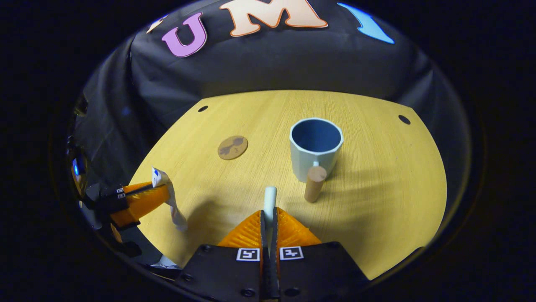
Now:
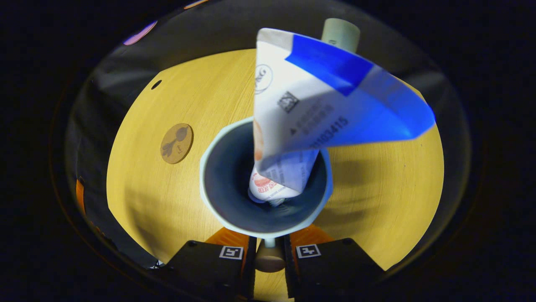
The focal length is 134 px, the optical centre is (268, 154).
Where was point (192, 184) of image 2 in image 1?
[245, 171]
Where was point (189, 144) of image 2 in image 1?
[245, 148]
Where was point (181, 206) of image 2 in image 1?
[230, 188]
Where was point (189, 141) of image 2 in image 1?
[245, 146]
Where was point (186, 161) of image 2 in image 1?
[241, 158]
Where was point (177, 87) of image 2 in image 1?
[227, 112]
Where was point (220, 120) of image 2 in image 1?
[268, 135]
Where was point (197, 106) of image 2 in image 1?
[250, 126]
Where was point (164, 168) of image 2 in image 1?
[219, 163]
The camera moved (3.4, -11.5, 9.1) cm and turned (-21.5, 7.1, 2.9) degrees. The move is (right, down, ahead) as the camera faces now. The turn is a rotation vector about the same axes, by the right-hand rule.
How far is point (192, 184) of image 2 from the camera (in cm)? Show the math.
In image 1: (245, 171)
Lens distortion: too large to triangulate
Depth by eye ≈ 18.3 cm
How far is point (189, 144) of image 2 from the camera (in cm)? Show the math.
In image 1: (245, 148)
Lens distortion: too large to triangulate
Depth by eye ≈ 20.0 cm
